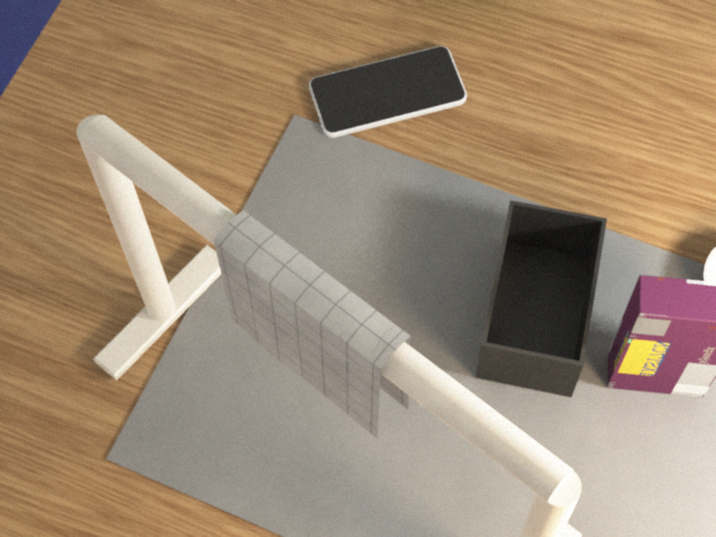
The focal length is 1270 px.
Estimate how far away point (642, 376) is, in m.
1.169
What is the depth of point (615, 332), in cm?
123.0
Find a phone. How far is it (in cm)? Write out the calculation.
Position in the image: (387, 91)
Edge pixels: (316, 109), (458, 73)
Size in pixels = √((458 − 316)² + (109 − 73)²) = 146 px
True size ≈ 15.8 cm
Depth = focal length × true size / size in pixels = 1270 × 15.8 / 146 = 137.4 cm
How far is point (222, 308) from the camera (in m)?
1.249
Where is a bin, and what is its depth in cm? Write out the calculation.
Position in the image: (541, 299)
Edge pixels: (525, 388), (561, 210)
Size in pixels = √((561 − 525)² + (388 − 210)²) = 182 px
True size ≈ 17.1 cm
Depth = focal length × true size / size in pixels = 1270 × 17.1 / 182 = 119.3 cm
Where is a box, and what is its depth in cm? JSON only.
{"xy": [666, 338], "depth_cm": 109.0}
